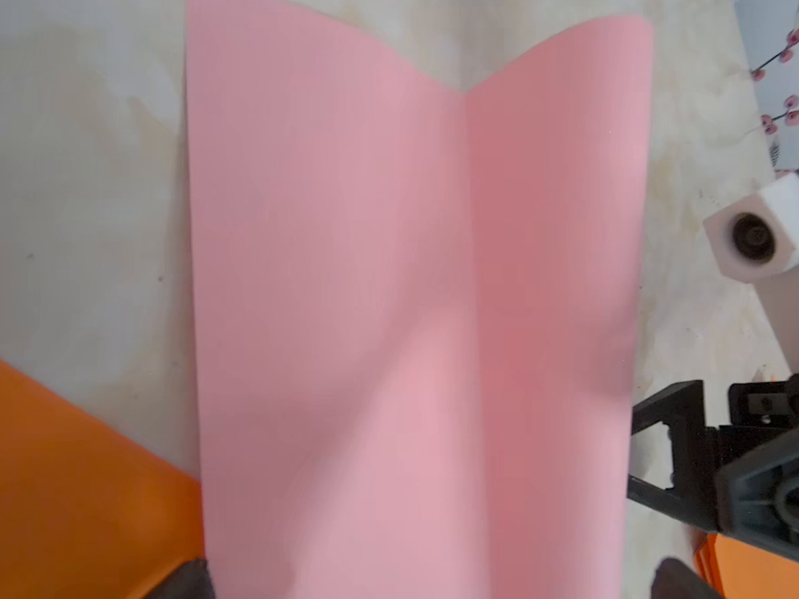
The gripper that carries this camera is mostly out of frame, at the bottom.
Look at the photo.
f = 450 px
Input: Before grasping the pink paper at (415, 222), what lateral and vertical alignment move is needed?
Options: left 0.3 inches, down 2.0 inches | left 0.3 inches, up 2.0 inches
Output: left 0.3 inches, up 2.0 inches
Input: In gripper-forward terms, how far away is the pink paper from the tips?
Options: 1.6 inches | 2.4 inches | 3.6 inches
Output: 3.6 inches
